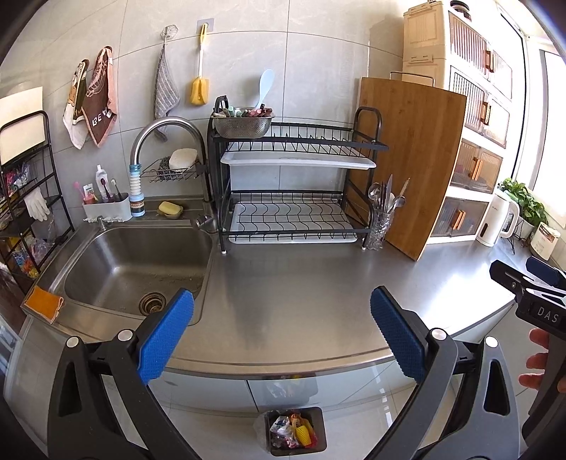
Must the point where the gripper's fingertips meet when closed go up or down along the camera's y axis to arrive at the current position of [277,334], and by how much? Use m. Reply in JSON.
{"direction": "down", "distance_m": 0.171}

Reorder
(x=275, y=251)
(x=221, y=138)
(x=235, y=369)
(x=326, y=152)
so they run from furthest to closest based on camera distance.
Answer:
(x=275, y=251)
(x=326, y=152)
(x=221, y=138)
(x=235, y=369)

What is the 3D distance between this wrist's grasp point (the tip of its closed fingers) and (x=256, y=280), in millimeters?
392

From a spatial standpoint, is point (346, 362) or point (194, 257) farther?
point (194, 257)

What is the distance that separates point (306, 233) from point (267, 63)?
0.53m

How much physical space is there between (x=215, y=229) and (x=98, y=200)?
53.8cm

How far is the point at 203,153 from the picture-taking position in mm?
555

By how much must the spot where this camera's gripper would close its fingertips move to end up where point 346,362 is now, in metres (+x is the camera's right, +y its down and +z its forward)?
(0.117, 0.213, 0.205)

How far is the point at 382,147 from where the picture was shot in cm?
44.3

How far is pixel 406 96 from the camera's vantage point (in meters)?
0.44

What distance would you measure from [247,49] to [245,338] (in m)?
0.76

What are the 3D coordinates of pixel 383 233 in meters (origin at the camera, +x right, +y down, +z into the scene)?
(0.294, 0.016, 0.596)

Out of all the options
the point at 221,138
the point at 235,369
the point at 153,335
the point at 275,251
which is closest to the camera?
the point at 153,335

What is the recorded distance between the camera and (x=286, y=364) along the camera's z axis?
333mm

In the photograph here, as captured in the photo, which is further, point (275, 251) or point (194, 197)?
point (194, 197)

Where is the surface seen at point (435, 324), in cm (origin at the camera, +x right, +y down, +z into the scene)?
(36.2, 22.9, 38.7)

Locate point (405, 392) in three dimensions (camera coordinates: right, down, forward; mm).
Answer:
(689, 930, 822)

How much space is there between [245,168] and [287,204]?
7.54 inches

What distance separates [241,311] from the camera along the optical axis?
1.401 ft

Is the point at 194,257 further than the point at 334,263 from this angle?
Yes

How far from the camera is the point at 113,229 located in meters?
0.66

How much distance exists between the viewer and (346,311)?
17.17 inches

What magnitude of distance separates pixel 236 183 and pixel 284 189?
0.562 feet

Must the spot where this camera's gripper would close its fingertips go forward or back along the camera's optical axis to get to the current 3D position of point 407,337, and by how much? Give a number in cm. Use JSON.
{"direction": "back", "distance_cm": 6.0}

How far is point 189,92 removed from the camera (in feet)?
1.79

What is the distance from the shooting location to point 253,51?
1.628 ft

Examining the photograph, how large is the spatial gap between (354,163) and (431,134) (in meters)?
0.24
